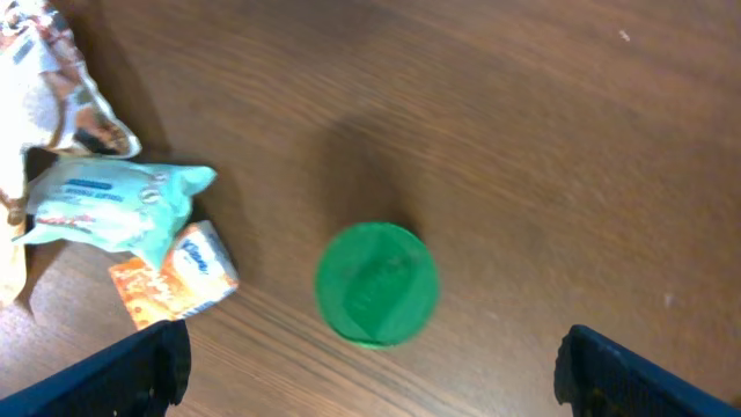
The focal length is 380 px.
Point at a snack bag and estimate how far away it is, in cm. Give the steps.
Position in the image: (168, 294)
Edges: (126, 304), (225, 252)
Apparent span = sqrt((225 - 126)^2 + (304 - 252)^2) = 112 px
Actual span: about 7.7 cm
Depth = focal length * actual span / apparent span = 380 * 7.7 / 112 = 26.1 cm
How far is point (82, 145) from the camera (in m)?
0.266
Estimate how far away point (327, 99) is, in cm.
28.8
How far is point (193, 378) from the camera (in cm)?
28.6
